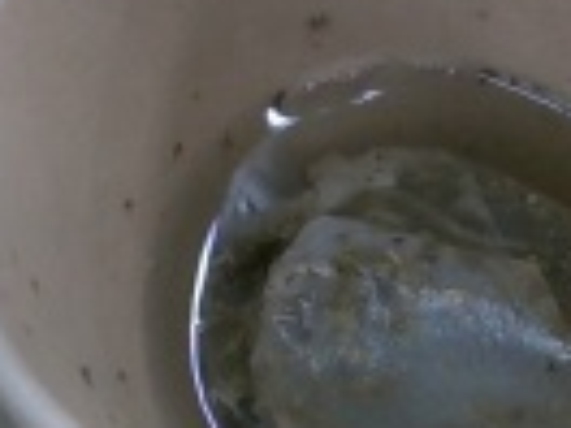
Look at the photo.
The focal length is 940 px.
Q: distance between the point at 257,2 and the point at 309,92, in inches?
0.7
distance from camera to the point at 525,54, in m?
0.105
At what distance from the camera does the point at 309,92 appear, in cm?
11.1
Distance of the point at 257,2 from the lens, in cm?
9.8
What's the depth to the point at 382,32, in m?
0.108
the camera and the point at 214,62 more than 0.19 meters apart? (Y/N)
N
